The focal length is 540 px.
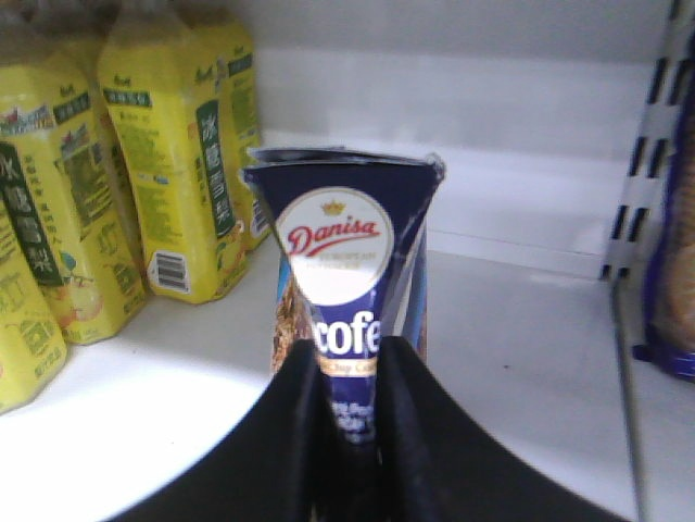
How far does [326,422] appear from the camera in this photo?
9.9 centimetres

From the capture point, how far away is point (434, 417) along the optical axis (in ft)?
0.274

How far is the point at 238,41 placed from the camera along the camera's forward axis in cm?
37.3

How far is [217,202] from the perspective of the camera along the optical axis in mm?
359

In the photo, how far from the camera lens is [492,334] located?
34.9 cm

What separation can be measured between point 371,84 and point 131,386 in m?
0.257

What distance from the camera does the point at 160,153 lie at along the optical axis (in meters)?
0.322

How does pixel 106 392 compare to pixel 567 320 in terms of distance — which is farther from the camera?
pixel 567 320

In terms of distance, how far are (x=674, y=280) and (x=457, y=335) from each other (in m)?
0.126

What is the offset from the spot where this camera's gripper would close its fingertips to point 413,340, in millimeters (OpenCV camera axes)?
(18, -3, 33)

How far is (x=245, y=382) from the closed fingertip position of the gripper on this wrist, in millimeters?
211

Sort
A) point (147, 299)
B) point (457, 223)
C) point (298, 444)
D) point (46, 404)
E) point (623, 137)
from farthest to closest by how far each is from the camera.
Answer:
point (457, 223), point (147, 299), point (623, 137), point (46, 404), point (298, 444)

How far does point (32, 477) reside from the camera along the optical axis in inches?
10.27

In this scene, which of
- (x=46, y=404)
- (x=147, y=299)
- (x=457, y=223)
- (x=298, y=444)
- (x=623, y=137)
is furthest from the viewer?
(x=457, y=223)

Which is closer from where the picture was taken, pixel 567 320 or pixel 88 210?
pixel 88 210

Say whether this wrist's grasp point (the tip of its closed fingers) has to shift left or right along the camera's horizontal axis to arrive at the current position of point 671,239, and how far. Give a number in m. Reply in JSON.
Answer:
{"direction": "right", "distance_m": 0.176}

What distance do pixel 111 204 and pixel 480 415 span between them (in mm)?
250

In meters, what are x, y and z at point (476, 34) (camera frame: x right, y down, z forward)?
(0.082, -0.137, 0.350)

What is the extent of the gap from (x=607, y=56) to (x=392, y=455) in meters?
0.321

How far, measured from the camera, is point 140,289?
367 millimetres

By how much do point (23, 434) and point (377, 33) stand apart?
323mm

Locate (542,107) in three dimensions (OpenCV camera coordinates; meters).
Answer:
(0.127, -0.091, 0.356)

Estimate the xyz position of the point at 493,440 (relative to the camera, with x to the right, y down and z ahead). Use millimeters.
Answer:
(21, 28, 78)

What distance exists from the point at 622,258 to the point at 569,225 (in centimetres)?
4.4

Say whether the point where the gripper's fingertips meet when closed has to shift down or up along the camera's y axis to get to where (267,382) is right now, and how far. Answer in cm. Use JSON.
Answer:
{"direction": "down", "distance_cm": 5.1}

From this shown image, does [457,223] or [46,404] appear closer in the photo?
[46,404]

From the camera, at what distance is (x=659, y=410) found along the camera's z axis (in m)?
0.291
